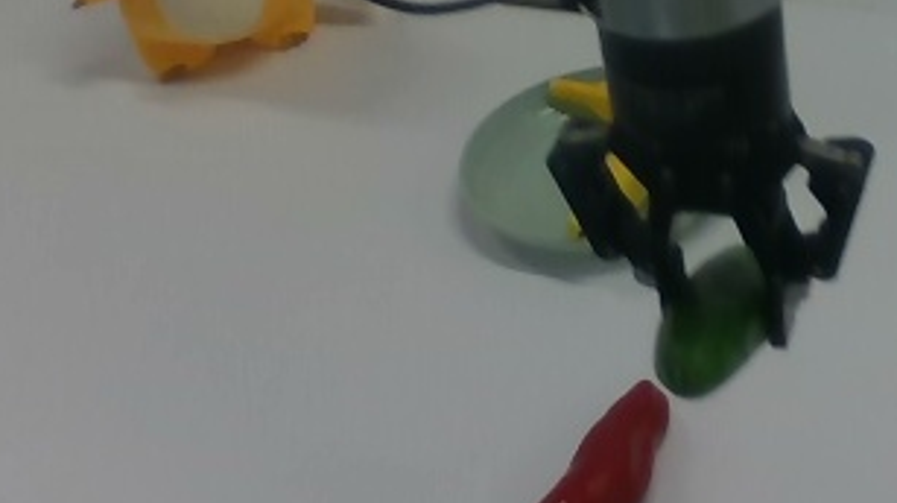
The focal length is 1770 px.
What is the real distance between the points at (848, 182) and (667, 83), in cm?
9.0
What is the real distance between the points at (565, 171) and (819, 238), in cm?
11.1
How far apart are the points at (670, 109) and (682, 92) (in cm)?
0.9
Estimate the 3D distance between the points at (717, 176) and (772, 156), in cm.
2.4
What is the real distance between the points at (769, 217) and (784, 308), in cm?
4.8
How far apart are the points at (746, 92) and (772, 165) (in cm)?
4.7
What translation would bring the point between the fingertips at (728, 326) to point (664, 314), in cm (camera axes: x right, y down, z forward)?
-2.9, -0.6, -0.8
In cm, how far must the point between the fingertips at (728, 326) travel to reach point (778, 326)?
3.2
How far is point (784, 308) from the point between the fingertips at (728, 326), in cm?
3.6
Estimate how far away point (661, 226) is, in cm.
74.9
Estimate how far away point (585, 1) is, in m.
0.677
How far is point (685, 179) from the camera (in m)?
0.738
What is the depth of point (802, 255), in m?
0.748
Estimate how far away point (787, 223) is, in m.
0.760
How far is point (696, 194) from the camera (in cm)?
74.1
